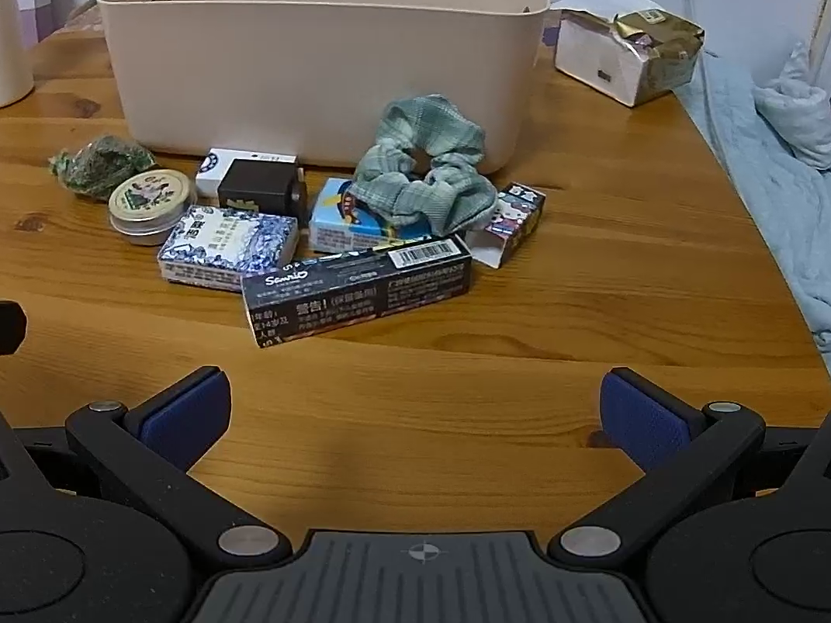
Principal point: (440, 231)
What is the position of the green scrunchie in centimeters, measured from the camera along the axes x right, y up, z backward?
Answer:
(-0.1, 4.0, -32.2)
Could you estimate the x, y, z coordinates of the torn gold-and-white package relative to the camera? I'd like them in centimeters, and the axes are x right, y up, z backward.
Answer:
(18.1, 16.3, -47.3)
